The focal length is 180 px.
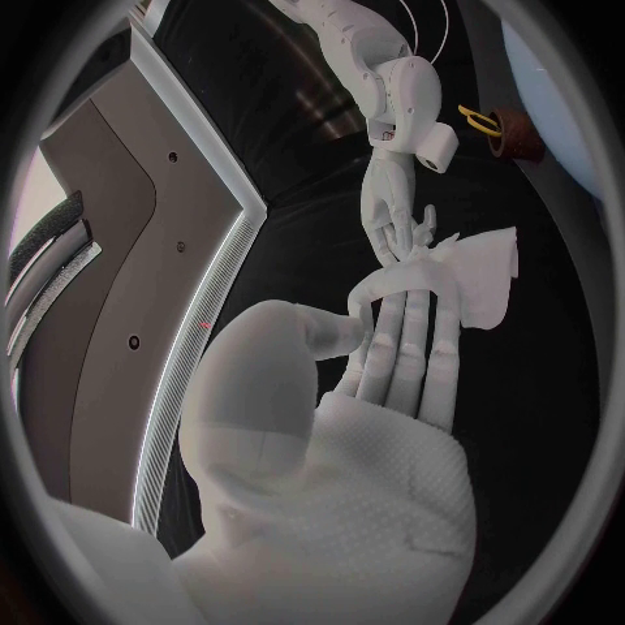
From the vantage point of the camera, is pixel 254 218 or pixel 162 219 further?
pixel 254 218

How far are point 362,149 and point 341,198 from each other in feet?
1.018

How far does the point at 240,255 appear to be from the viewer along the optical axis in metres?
1.395

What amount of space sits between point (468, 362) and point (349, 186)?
3.258 ft

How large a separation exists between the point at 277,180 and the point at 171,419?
1748 millimetres

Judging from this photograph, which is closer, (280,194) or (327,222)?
(327,222)

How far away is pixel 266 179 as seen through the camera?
1.333m

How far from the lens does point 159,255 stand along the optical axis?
0.879 m

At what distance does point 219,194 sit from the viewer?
1.162 meters

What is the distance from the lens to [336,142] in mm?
943

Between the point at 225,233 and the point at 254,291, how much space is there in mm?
521

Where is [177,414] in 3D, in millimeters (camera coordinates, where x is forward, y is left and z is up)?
(1028, 1039, -608)

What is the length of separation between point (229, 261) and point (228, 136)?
2.843 feet

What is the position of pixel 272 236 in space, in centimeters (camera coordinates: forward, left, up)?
(130.1, 32.6, 48.2)

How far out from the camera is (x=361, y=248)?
2.505ft

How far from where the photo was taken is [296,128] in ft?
3.086

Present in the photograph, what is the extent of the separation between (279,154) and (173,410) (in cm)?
174.3

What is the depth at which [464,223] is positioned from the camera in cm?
51.4

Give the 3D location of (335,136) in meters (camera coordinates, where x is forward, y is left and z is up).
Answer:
(0.912, -0.128, 0.908)

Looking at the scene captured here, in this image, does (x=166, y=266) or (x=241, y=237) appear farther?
(x=241, y=237)

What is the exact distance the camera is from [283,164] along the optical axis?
1185mm
